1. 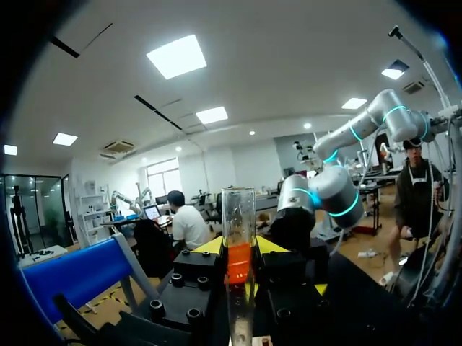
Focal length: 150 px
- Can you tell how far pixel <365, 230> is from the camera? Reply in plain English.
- About 1.63 m.
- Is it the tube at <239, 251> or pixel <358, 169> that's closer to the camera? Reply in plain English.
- The closer one is the tube at <239, 251>.
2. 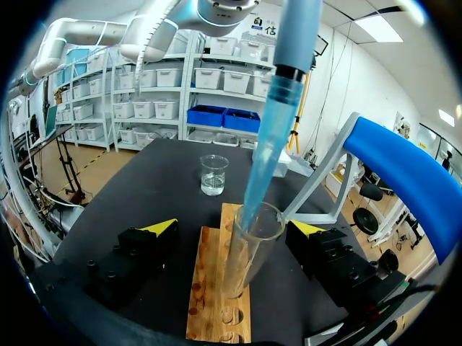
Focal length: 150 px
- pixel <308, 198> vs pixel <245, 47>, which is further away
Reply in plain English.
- Pixel <245, 47> is the more distant one.
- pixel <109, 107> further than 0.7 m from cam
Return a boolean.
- True
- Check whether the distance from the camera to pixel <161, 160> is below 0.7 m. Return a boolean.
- True
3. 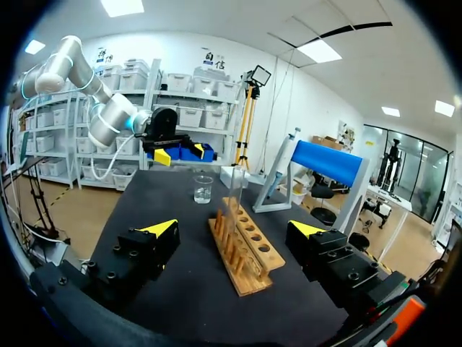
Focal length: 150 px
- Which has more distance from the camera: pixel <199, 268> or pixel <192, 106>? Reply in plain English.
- That's pixel <192, 106>.
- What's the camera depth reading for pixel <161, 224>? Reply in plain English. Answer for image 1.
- It's about 1.78 m away.
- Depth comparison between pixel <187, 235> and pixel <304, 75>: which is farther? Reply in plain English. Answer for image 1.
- Pixel <304, 75>, by depth.
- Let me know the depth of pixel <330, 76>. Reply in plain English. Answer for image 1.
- Roughly 1.91 m from the viewpoint.
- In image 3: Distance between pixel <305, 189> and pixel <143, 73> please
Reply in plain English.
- Just about 3.15 m.
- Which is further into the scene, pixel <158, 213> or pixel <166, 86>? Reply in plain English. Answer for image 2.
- Farther: pixel <166, 86>
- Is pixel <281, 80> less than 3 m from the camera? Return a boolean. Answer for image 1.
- True
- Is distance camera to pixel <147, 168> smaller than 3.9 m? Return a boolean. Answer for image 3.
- True
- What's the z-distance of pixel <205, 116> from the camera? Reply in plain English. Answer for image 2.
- I'd say 1.62 m.
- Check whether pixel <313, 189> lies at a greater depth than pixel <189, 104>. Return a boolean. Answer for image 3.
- False
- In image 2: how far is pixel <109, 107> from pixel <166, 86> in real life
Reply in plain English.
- ~1.38 m
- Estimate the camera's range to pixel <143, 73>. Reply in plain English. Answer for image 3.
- Roughly 1.45 m.
